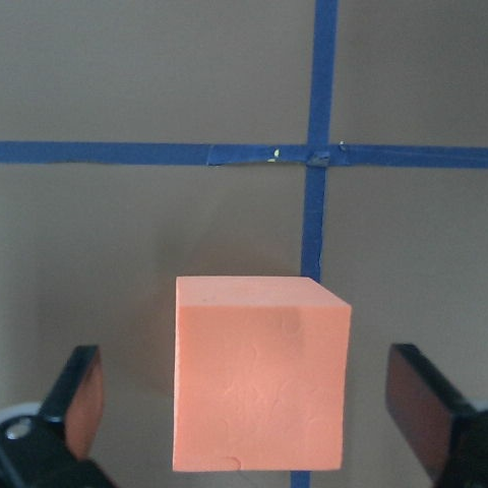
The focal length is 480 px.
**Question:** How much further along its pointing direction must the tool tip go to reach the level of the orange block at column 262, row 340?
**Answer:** Approx. 0.007 meters.

